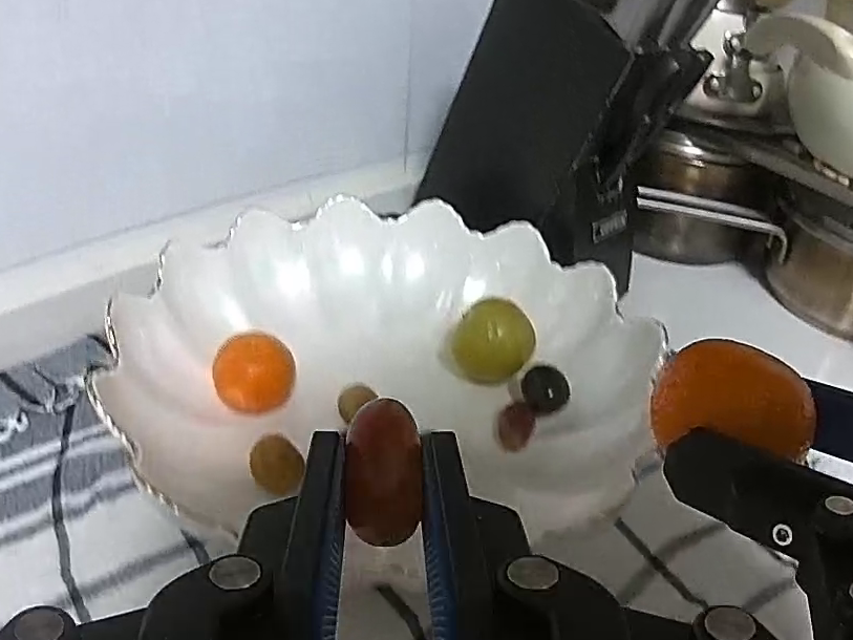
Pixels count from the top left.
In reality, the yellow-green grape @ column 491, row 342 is 4.9 cm wide.
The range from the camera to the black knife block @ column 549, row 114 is 37.7 cm.
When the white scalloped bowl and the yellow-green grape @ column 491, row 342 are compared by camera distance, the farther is the white scalloped bowl.
